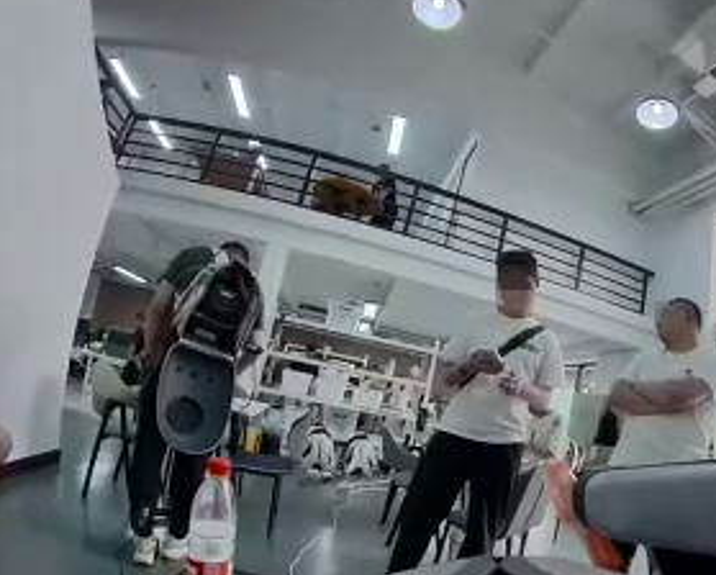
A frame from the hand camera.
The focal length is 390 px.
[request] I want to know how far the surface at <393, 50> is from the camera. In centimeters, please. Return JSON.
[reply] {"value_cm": 518.1}
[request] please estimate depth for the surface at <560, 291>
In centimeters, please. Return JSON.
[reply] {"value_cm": 438.8}
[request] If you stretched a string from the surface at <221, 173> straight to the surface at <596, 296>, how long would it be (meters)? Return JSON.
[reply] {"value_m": 5.013}
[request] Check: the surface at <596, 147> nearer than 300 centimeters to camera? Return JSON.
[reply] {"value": false}
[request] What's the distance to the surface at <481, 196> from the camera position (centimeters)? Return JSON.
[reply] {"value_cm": 530.2}
